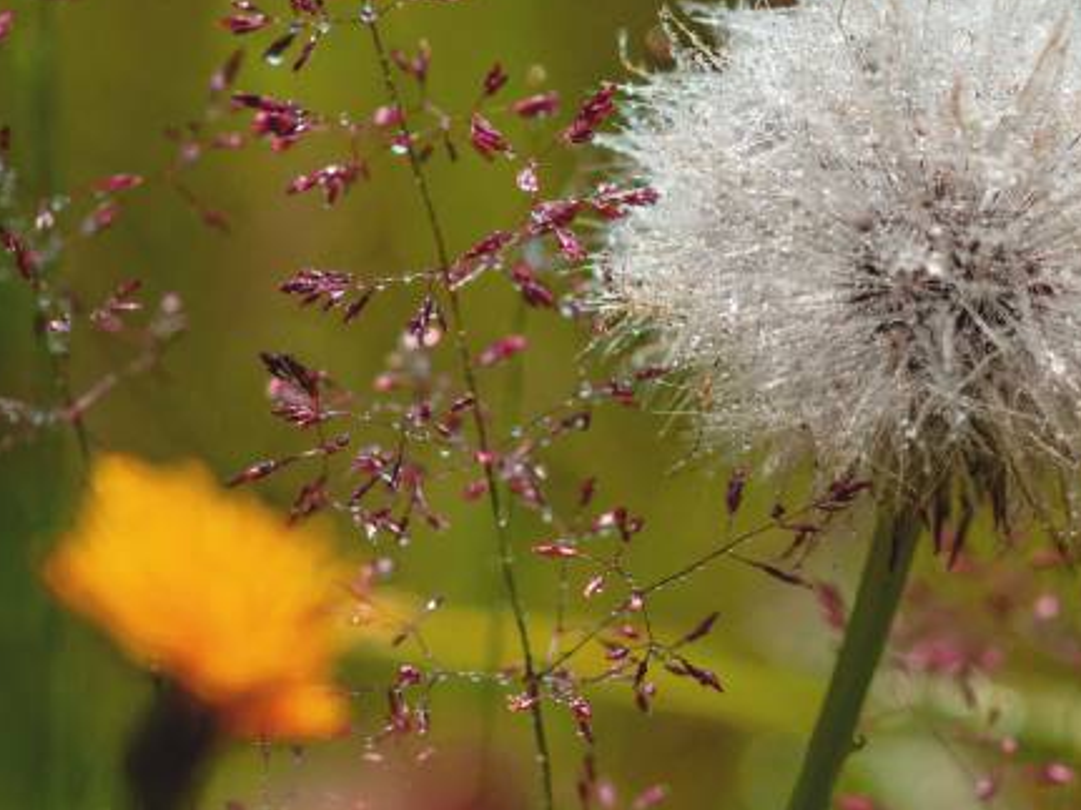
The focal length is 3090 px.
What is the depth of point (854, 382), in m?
0.16
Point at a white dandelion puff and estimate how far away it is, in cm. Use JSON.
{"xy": [964, 206], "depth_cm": 16.5}
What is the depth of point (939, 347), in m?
0.16
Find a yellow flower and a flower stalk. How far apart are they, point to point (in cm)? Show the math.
Yellow flower: at (209, 595), depth ≈ 19.6 cm
Flower stalk: at (836, 720), depth ≈ 16.9 cm
Difference in the image plane ≈ 4.1 cm
Depth difference = 19.6 - 16.9 = 2.7 cm
Total distance = sqrt(difference in the image plane^2 + depth difference^2) = sqrt(4.1^2 + 2.7^2) = 4.9 cm
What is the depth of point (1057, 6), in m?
0.17
